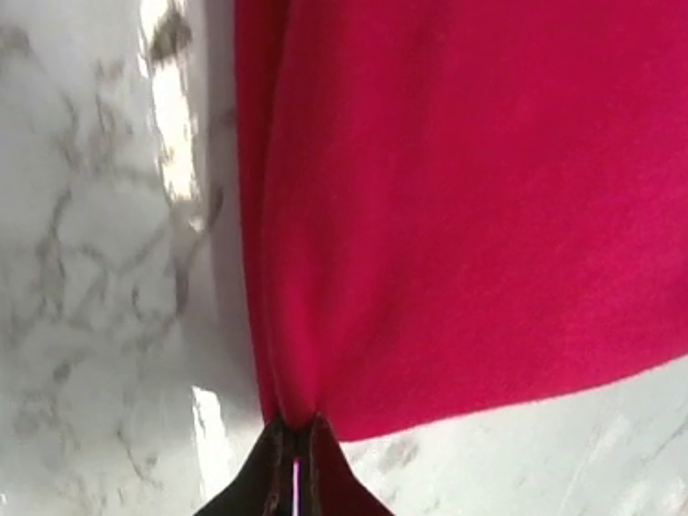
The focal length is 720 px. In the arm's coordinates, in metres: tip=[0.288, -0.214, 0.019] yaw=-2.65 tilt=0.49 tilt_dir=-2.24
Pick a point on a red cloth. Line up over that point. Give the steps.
Red cloth: pixel (560, 142)
Where the gripper would land: (275, 401)
Error right in the image ≈ 0.060 m
Error up in the image ≈ 0.050 m
Image right, in the arm's axes = (cos(yaw), sin(yaw)) = (cos(-2.65), sin(-2.65)) = (-0.882, -0.472)
Image up, in the arm's axes = (-sin(yaw), cos(yaw)) = (0.472, -0.882)
Move = error right × image right + error up × image up = 0.060 × (-0.882, -0.472) + 0.050 × (0.472, -0.882) = (-0.029, -0.072) m
New position = tip + move = (0.288, -0.214) + (-0.029, -0.072) = (0.259, -0.286) m
Length of the move = √((-0.029)² + (-0.072)²) = 0.078 m
Lined up to begin with (within 0.02 m)? 0.078 ≥ 0.02, so no
